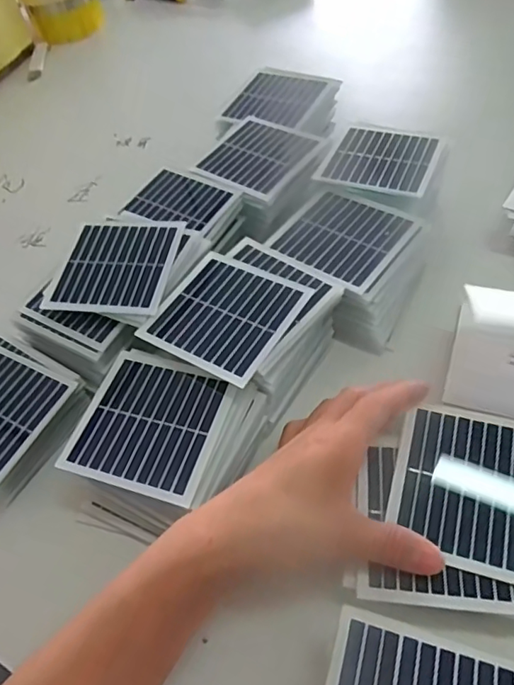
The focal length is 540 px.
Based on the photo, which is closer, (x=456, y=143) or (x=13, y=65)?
(x=456, y=143)

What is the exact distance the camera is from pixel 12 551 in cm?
37.8

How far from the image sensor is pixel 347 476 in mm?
283

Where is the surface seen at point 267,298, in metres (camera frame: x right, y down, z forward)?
(0.007, -0.030, 0.376)

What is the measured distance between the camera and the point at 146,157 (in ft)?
1.998

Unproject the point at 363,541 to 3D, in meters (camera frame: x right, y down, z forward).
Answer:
(0.054, 0.100, 0.277)

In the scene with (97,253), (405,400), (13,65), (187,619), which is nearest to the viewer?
(187,619)

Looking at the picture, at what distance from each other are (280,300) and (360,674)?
0.219 meters

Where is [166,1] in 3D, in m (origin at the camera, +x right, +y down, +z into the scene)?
(-0.141, -0.530, 0.837)

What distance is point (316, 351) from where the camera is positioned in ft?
1.287

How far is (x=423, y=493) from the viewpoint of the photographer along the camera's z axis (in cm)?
30.8

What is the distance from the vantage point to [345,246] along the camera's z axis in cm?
41.2

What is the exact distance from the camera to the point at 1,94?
0.734m

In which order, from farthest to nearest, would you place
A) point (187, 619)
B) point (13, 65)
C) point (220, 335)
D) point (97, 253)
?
point (13, 65)
point (97, 253)
point (220, 335)
point (187, 619)

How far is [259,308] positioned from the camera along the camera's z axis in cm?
37.1

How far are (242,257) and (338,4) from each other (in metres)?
0.643

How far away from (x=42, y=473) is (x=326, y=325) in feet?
0.741

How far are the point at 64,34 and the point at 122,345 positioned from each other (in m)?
0.645

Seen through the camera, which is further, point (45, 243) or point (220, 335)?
point (45, 243)

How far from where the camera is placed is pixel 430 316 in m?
0.409

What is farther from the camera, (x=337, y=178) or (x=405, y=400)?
(x=337, y=178)

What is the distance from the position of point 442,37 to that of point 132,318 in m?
0.702

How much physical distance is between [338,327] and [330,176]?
13.4 cm
